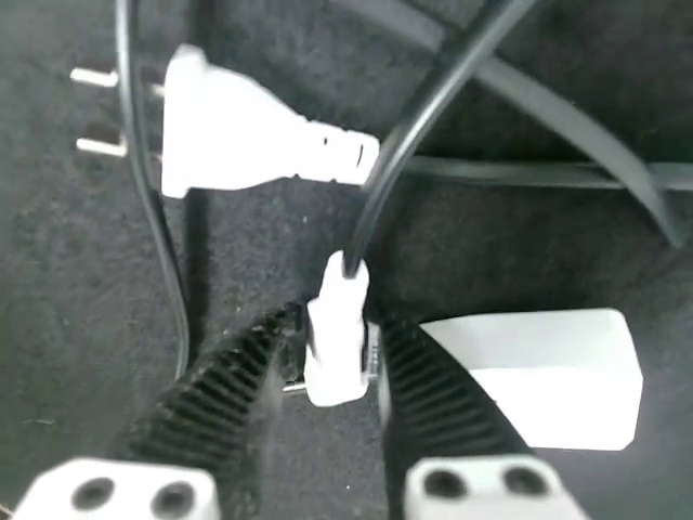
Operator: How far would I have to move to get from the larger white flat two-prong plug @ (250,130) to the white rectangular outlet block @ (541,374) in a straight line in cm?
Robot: 8.0
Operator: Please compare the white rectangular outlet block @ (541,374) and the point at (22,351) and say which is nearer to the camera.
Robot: white rectangular outlet block @ (541,374)
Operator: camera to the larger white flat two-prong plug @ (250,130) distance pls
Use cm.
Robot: 8.6
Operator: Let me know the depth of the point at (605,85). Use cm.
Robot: 8.8
